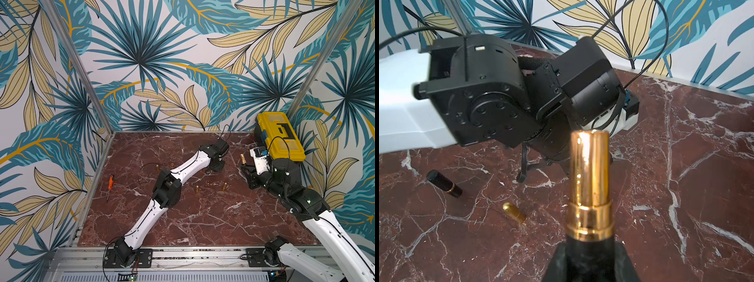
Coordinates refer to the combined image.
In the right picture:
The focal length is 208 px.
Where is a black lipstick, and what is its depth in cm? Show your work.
Position in the image: (443, 184)
Edges: (428, 172), (460, 196)
Span in pixels = √((460 - 428)² + (196 - 172)²) = 40 px
Real span ≈ 7.9 cm
Distance = focal length · real span / span in pixels = 208 · 7.9 / 40 = 41.1 cm
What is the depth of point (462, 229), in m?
0.391
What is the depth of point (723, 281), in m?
0.321
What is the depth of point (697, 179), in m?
0.413
